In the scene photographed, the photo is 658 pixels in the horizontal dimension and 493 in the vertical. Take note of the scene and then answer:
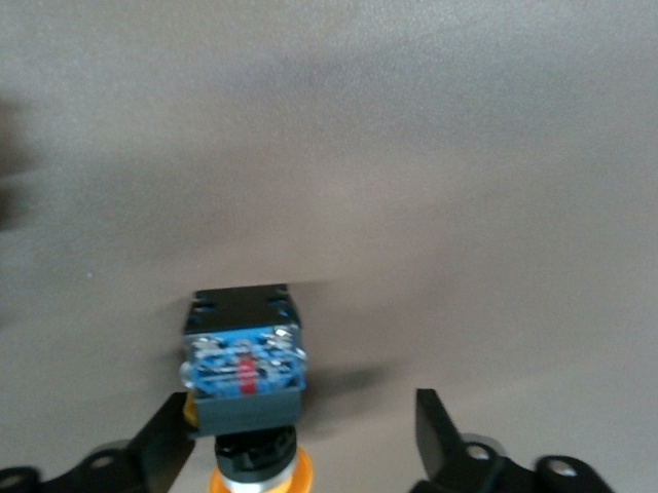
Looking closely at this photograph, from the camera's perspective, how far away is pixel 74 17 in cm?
10.3

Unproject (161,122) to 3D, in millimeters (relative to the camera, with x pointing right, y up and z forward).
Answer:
(-50, 37, 116)

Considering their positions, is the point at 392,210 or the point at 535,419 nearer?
the point at 392,210

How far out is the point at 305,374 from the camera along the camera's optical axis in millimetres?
159

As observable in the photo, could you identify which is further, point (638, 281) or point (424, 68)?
point (638, 281)

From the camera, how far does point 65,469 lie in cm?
15.2

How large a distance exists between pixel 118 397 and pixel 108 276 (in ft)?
0.162

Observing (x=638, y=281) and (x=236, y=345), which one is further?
(x=638, y=281)

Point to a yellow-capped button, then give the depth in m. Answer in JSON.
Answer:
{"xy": [245, 375], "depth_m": 0.121}

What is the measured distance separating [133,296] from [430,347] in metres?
0.115

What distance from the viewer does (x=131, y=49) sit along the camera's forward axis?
0.108 metres

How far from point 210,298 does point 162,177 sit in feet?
0.137

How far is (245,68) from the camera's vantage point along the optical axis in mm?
115

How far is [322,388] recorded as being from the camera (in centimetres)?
16.3

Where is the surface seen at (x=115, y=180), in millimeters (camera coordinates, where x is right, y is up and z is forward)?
(-65, 21, 119)

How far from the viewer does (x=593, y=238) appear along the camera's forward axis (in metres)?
0.162

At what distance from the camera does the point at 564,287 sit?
0.168 meters

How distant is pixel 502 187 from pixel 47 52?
14.6 centimetres
